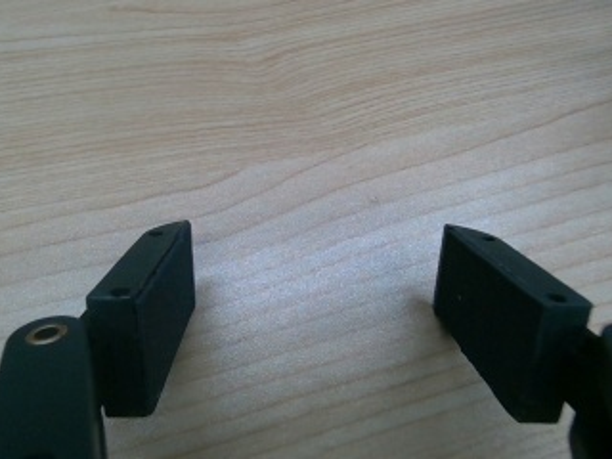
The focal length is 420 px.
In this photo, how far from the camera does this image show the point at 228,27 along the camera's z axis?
163mm

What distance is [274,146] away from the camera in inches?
5.32

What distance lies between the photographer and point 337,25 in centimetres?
16.7

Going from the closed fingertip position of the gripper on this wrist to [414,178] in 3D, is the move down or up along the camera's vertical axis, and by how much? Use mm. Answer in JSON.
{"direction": "up", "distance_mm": 23}

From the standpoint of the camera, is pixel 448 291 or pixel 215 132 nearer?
pixel 448 291

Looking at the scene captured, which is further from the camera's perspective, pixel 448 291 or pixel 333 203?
pixel 333 203

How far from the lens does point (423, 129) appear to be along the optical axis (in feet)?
0.471

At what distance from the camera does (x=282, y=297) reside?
0.111 metres

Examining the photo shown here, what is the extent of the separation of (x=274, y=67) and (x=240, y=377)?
0.360 feet

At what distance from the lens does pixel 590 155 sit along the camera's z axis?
14.3cm

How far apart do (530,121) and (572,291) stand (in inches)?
3.90

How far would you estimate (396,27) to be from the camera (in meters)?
0.169

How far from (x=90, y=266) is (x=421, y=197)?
0.099m

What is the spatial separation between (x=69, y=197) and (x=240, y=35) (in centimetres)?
9.0

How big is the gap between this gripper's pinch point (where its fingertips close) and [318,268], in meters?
0.004

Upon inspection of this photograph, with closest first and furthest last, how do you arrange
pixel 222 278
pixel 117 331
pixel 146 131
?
1. pixel 117 331
2. pixel 222 278
3. pixel 146 131

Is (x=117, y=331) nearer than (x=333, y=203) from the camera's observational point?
Yes

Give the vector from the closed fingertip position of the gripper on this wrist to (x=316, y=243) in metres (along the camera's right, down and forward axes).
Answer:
(0.002, -0.003, 0.005)

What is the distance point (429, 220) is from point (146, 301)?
0.087 metres

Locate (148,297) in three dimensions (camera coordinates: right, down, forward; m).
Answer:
(-0.026, 0.011, 0.067)

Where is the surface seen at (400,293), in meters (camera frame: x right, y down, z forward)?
(0.025, 0.017, 0.114)

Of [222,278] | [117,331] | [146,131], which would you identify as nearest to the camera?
[117,331]

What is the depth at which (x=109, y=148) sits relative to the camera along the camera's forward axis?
13.0cm

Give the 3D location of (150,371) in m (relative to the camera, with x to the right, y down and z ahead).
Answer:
(-0.026, 0.024, 0.069)

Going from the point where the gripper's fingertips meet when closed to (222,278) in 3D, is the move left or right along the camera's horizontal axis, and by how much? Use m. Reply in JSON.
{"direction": "left", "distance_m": 0.024}

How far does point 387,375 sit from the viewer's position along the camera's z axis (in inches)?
4.06
